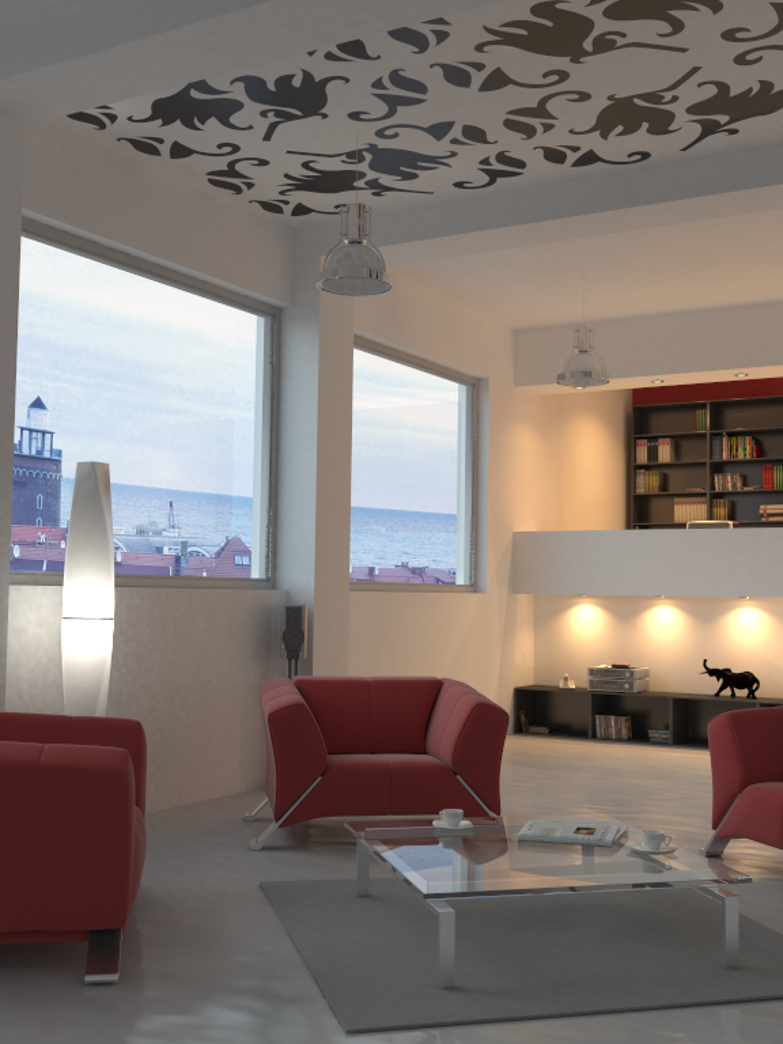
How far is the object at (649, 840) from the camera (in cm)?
424.7
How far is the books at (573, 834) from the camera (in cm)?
447.4
